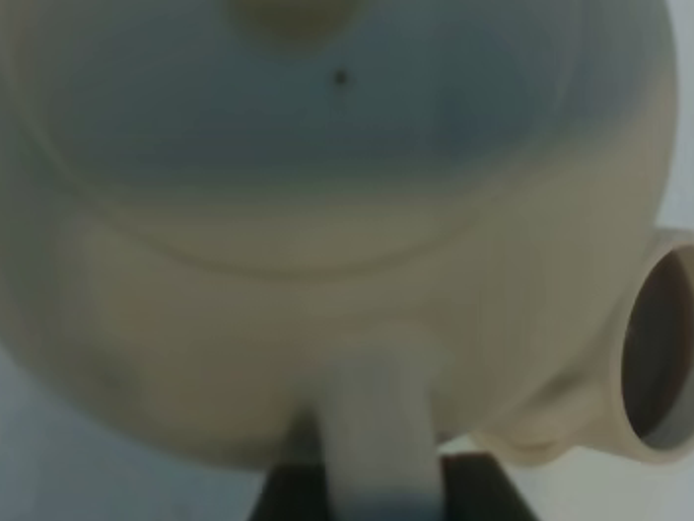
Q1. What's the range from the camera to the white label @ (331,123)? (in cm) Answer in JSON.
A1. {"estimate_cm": null}

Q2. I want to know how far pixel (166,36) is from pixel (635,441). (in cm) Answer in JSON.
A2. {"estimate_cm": 16.5}

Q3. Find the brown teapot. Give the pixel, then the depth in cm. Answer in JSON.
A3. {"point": [288, 91], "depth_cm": 13.3}

